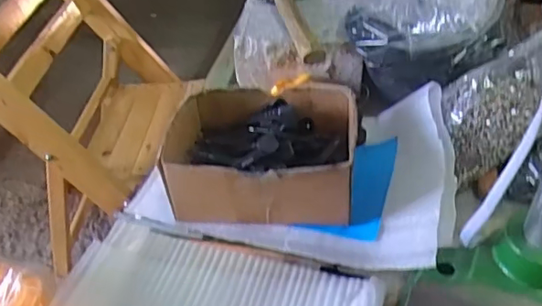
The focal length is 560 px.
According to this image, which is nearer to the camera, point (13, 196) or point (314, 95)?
point (314, 95)

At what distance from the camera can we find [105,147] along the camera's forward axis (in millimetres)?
975

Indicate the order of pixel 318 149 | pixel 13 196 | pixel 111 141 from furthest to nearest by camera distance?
pixel 13 196 > pixel 111 141 > pixel 318 149

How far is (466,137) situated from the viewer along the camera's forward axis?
500 millimetres

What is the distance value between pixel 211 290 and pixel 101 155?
57.6 centimetres

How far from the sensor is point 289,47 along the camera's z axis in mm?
581

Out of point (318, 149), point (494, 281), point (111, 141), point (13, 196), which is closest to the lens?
point (494, 281)

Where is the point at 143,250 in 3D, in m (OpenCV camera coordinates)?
(-0.108, 0.083, 0.473)

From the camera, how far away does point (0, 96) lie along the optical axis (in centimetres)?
76.7

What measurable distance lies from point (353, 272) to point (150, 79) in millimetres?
735

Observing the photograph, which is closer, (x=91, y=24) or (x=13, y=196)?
(x=91, y=24)

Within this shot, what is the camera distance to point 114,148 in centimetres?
97.4

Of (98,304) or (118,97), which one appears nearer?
(98,304)

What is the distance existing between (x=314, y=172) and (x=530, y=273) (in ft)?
0.561

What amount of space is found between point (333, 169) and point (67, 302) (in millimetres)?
223

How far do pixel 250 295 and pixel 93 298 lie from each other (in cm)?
12.1

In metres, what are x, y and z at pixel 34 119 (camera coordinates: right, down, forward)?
(-0.344, -0.048, 0.809)

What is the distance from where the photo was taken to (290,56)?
58.7cm

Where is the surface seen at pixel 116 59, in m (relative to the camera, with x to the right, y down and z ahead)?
(-0.295, -0.179, 1.064)

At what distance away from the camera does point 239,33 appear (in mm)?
594

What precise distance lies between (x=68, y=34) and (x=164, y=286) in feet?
2.034

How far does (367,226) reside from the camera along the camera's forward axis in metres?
0.469

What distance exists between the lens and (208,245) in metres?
0.478
